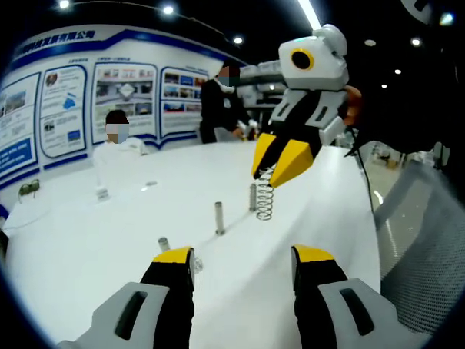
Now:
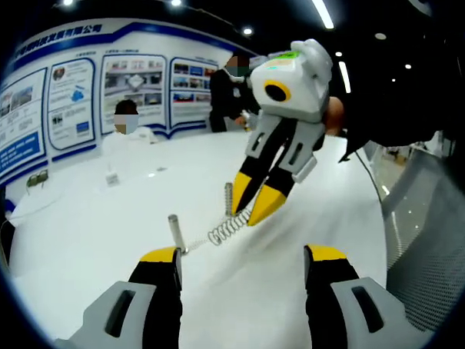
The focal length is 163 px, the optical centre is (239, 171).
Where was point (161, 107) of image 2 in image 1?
[152, 117]
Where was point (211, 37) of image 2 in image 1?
[202, 46]
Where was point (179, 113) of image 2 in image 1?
[169, 123]
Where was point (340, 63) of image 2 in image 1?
hidden
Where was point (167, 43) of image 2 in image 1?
[158, 52]
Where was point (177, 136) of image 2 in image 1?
[167, 147]
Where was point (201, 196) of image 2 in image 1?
[195, 211]
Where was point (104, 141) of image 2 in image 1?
[95, 150]
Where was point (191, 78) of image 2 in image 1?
[182, 88]
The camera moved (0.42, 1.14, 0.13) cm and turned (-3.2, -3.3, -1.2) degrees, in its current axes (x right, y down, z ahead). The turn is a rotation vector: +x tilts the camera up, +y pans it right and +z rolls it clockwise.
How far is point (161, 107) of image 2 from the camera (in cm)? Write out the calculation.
In image 1: (152, 117)
Lens distortion: too large to triangulate
Depth ≈ 199.0 cm
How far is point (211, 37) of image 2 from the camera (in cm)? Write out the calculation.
In image 1: (202, 46)
Lens distortion: too large to triangulate
Depth ≈ 214.1 cm
